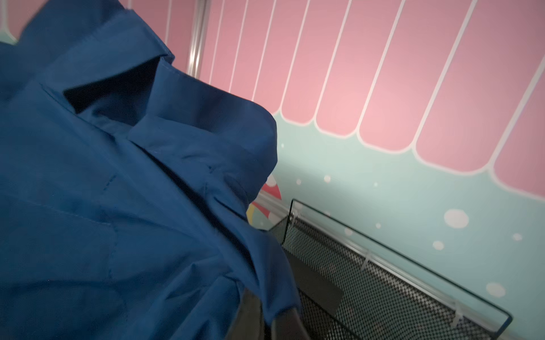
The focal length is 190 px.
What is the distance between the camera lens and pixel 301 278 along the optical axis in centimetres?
37.5

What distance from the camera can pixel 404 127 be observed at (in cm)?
36.8

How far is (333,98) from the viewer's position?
441 millimetres

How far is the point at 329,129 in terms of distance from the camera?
451mm

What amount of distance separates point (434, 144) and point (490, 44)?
6.22 inches

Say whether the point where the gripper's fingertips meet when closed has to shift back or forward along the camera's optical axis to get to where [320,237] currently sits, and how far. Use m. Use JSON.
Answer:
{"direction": "forward", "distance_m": 0.333}

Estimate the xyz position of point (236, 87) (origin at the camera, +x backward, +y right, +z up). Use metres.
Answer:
(-0.612, -0.103, 0.230)

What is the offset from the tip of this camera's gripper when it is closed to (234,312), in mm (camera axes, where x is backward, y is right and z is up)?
(-9, -19, -25)

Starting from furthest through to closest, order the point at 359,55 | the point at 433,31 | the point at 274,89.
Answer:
1. the point at 274,89
2. the point at 359,55
3. the point at 433,31

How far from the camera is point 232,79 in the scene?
0.62 metres

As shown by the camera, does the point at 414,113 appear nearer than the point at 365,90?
Yes

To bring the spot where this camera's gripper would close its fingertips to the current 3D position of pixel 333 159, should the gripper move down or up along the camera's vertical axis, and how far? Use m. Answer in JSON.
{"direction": "up", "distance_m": 0.062}

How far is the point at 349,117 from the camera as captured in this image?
1.392 feet

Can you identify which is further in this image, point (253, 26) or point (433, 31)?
point (253, 26)

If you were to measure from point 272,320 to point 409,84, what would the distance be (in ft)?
1.45

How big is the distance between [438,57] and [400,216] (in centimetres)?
27.9

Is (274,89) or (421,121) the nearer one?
(421,121)

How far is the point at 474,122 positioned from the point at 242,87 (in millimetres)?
532

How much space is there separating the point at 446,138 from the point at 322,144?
22.3cm

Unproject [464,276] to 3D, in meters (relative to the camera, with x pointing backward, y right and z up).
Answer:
(-0.324, 0.336, -0.179)

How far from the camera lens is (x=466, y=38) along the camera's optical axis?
31.4 cm

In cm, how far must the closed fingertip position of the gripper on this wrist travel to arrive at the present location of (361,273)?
37.4

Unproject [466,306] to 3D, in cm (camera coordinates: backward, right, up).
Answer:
(-31.6, 33.0, -22.0)

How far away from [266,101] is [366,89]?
26.1 cm

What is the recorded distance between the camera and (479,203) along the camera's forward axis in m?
0.31

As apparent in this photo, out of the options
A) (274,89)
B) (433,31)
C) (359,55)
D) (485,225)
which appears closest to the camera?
(485,225)

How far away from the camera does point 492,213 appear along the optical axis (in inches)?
12.01
